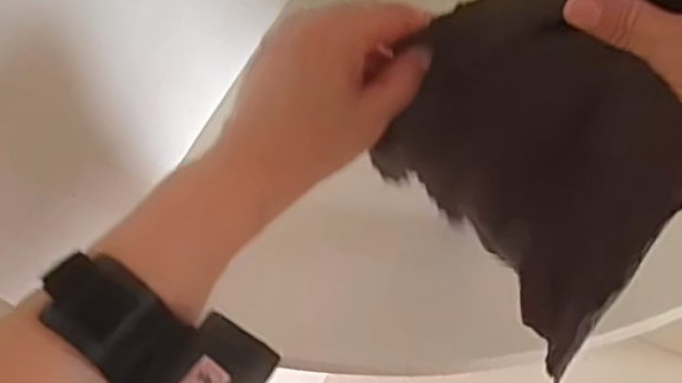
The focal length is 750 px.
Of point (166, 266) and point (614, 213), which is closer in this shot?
point (166, 266)

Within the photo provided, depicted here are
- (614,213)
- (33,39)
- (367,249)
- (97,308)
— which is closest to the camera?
(97,308)

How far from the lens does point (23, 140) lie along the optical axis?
49.4 centimetres

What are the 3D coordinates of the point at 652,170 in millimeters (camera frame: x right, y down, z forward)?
(142, -10, 334)

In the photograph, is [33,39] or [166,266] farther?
[33,39]

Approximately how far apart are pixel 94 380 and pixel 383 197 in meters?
0.415

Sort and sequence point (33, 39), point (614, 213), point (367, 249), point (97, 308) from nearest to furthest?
1. point (97, 308)
2. point (614, 213)
3. point (33, 39)
4. point (367, 249)

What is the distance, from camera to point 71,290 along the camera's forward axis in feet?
1.004

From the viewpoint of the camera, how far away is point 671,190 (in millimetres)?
330

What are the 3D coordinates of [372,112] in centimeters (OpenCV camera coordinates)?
(1.5, -3.7, 35.1)

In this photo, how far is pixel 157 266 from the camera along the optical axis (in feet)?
1.030

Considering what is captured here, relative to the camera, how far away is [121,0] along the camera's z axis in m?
0.544

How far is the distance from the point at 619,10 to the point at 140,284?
0.744 feet

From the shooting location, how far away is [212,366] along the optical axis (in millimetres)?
299

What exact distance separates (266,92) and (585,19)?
142 millimetres

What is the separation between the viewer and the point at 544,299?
0.391 m

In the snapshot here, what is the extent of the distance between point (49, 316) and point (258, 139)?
0.362 feet

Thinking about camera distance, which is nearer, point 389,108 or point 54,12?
point 389,108

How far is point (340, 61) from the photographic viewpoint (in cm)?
33.9

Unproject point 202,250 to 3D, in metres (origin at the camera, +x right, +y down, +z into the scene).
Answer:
(-0.058, 0.025, 0.320)

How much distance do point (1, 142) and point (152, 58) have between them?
13.6 centimetres

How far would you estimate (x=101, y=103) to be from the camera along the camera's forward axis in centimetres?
54.1

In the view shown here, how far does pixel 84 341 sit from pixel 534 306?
8.95 inches
